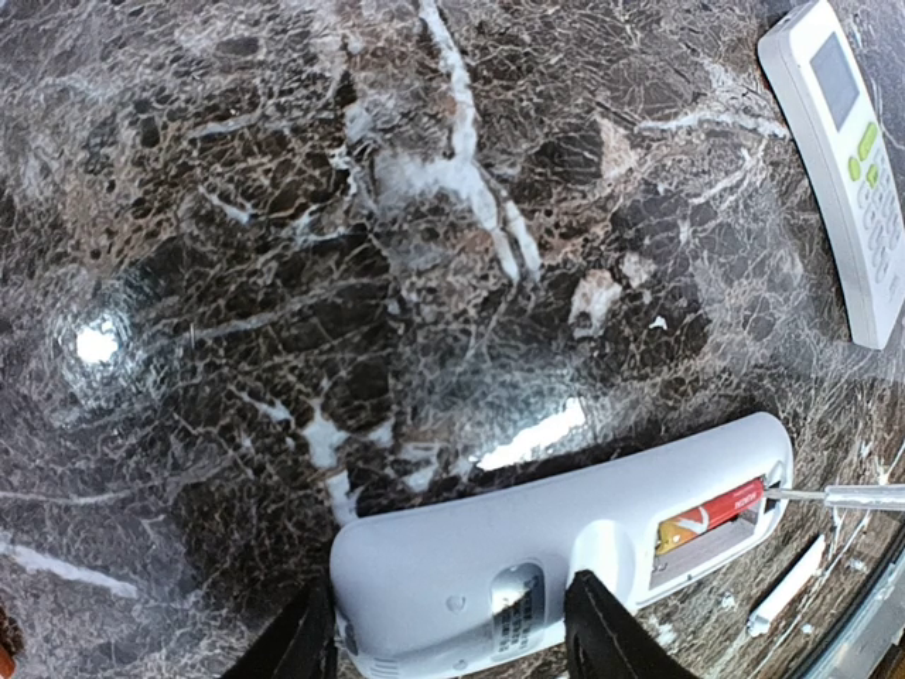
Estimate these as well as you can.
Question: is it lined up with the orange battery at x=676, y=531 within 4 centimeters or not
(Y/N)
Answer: N

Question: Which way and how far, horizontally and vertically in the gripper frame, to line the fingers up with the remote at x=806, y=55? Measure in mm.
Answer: 113 millimeters to the right / 127 millimeters up

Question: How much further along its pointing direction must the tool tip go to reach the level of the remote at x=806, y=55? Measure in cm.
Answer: around 7.0 centimeters

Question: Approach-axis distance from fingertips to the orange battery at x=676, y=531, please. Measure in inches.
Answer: around 0.5 inches

